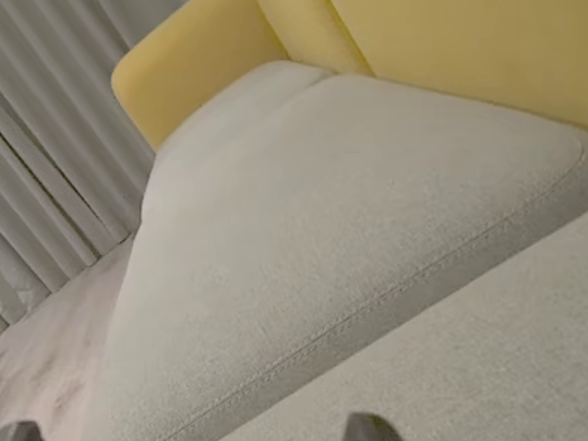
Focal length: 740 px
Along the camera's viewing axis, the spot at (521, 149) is 67.3 centimetres out.
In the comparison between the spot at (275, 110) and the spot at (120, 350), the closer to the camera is the spot at (120, 350).
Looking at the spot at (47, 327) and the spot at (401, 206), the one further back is the spot at (47, 327).
